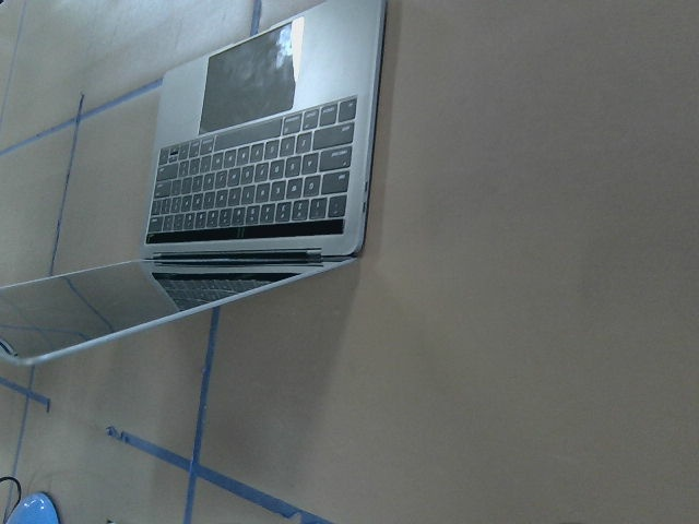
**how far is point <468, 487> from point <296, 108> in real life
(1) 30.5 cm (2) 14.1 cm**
1

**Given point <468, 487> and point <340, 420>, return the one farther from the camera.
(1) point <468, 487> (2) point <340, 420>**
2

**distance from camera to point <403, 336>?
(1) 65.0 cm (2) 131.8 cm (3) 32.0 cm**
3

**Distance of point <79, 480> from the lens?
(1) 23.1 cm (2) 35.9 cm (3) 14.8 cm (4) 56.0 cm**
4

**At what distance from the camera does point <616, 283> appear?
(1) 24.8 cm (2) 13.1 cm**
1

